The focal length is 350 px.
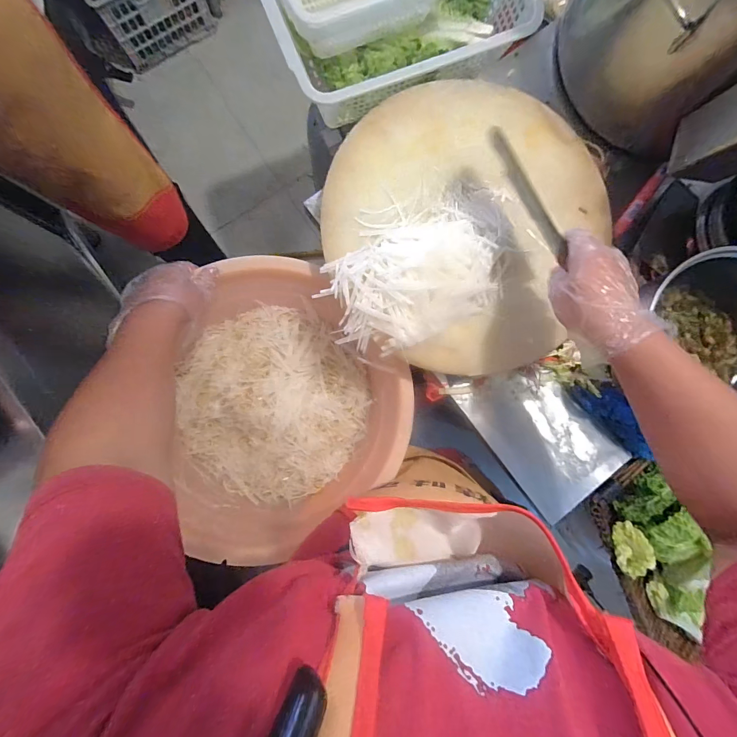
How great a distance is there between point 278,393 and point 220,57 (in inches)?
55.07

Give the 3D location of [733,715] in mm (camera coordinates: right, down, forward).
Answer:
(162, 154, 157)

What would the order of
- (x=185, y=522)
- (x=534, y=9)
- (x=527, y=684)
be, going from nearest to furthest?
(x=527, y=684) → (x=185, y=522) → (x=534, y=9)

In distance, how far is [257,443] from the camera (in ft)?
1.95

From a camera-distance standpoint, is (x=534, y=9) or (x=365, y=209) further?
(x=534, y=9)

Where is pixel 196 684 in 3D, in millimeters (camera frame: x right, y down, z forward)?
(-77, 143, 160)

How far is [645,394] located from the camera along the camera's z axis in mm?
309

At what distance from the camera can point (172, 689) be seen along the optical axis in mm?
156

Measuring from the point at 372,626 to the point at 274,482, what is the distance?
1.469 ft

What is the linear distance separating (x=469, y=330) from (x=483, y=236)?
125 mm

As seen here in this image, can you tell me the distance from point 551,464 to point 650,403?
0.25 m

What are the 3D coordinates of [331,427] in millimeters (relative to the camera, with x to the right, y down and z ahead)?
(-63, 103, 615)

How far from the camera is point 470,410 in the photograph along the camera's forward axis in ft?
1.69

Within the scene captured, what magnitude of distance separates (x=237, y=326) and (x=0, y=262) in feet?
1.56

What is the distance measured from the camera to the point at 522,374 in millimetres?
525

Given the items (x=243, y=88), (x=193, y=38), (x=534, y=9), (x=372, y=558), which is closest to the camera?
(x=372, y=558)

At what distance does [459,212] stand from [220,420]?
1.633 feet

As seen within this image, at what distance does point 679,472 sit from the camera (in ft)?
0.96

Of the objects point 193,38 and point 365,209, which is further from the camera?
point 193,38

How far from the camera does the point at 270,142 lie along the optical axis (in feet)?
4.92

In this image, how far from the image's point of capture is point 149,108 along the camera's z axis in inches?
49.49

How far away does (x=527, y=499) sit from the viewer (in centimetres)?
52.0
